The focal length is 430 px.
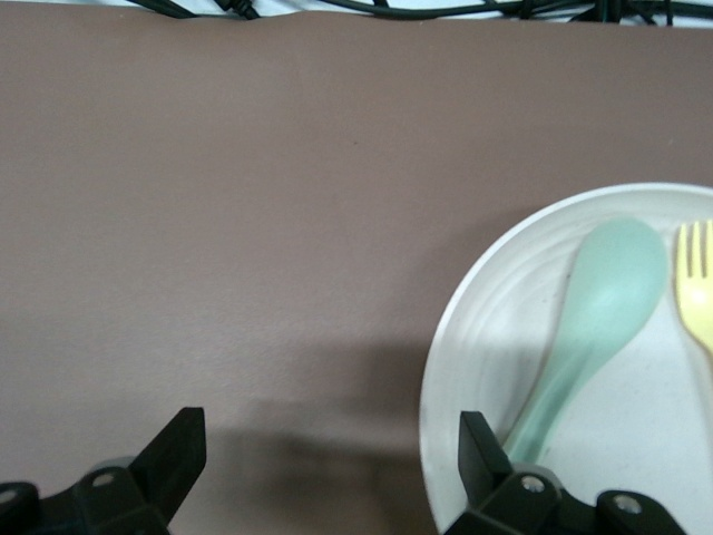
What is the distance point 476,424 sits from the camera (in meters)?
0.138

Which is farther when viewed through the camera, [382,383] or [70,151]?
[70,151]

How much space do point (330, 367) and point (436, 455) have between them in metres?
0.059

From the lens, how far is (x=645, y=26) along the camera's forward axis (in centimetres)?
23.5

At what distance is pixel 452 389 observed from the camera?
0.611 ft

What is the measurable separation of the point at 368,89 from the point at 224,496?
0.211 m

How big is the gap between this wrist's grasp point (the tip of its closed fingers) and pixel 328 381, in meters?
0.034

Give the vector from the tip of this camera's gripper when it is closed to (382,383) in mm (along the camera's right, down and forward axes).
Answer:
(21, -12, 30)

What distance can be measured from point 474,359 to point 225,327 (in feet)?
0.378

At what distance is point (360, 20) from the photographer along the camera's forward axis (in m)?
0.244

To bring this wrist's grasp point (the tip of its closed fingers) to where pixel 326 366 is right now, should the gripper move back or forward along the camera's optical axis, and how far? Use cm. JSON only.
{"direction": "forward", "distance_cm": 3.3}

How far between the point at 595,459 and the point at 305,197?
0.176m

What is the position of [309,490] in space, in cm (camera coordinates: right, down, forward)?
(-2.2, 9.4, 18.5)

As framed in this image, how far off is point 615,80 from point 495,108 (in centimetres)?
6.7

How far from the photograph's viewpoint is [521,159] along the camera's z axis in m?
0.219

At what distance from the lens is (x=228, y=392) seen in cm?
19.6

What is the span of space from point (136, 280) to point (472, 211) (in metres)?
0.169

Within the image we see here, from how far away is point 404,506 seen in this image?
18.2cm

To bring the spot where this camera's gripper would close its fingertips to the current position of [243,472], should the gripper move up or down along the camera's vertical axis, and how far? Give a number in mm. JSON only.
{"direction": "down", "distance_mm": 25}

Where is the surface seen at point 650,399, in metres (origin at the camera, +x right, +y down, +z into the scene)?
(0.126, 0.055, 0.186)

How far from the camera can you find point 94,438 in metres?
0.193

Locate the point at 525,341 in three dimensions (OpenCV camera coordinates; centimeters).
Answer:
(7.5, 3.1, 19.4)

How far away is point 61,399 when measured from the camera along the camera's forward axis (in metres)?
0.198

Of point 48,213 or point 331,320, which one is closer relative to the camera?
point 331,320

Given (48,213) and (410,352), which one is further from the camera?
(48,213)
